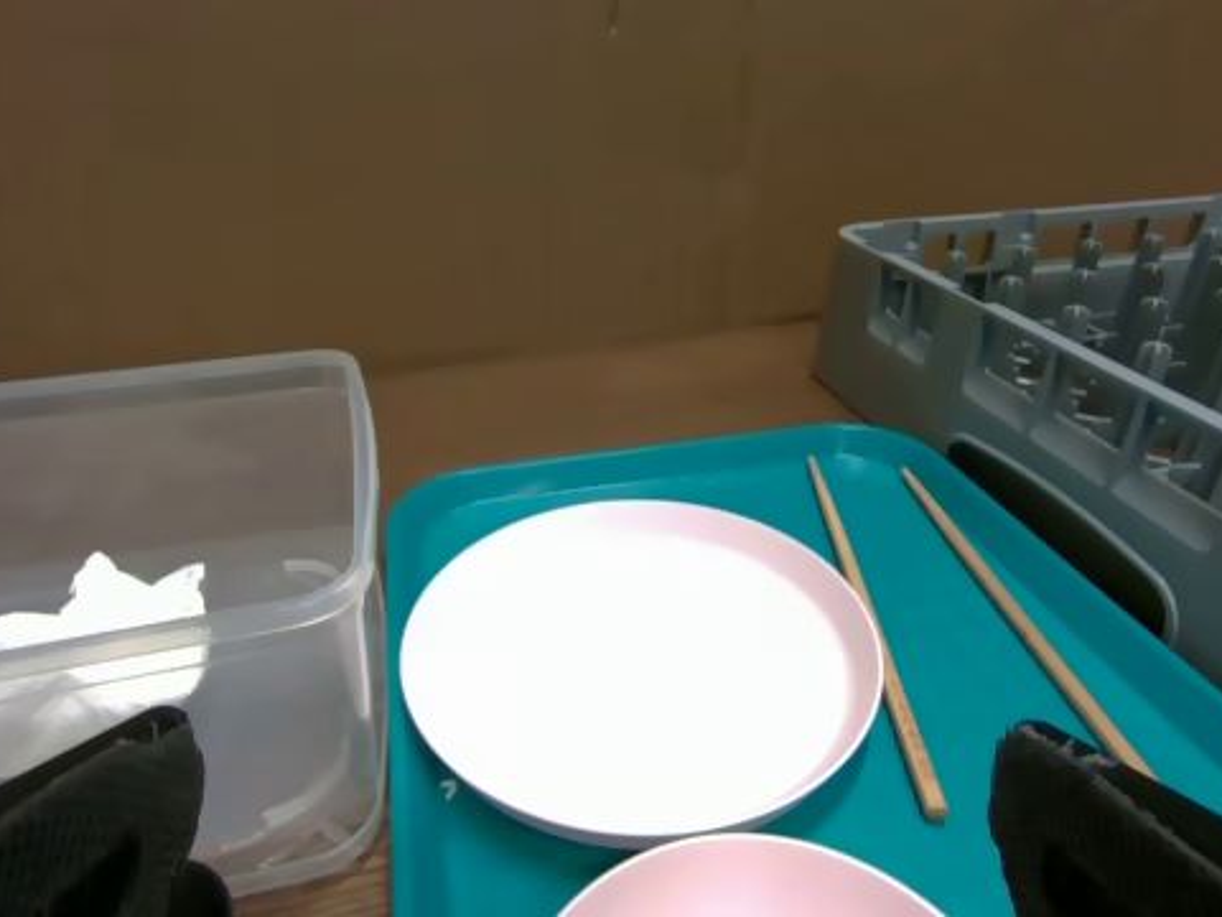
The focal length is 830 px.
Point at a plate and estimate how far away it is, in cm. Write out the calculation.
Position in the image: (640, 648)
Endpoints: (410, 714), (873, 626)
Size in pixels = √((873 − 410)² + (714 − 626)²) = 471 px
Actual size ≈ 18.2 cm
Distance = focal length × actual size / size in pixels = 830 × 18.2 / 471 = 32.1 cm
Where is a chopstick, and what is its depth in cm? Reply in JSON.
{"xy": [935, 806], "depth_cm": 27.7}
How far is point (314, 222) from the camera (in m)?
0.544
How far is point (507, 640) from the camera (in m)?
0.346
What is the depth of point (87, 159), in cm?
49.1
